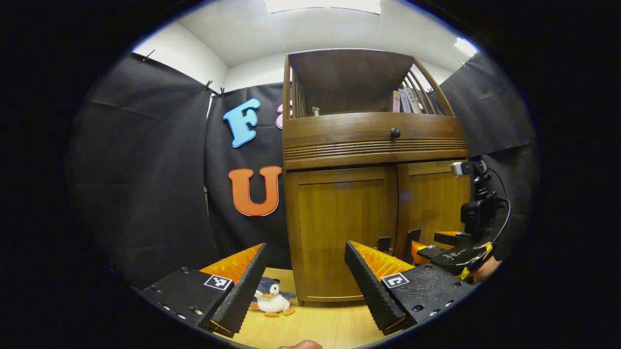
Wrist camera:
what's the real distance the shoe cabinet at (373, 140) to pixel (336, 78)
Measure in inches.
20.2 in

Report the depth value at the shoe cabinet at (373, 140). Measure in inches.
12.9 in

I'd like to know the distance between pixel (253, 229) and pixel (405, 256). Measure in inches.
28.9 in

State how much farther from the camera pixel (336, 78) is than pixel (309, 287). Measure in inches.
9.9 in

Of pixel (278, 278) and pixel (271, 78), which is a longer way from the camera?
pixel (271, 78)

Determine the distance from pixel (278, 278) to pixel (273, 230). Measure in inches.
11.8 in

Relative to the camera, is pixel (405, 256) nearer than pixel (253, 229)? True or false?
true

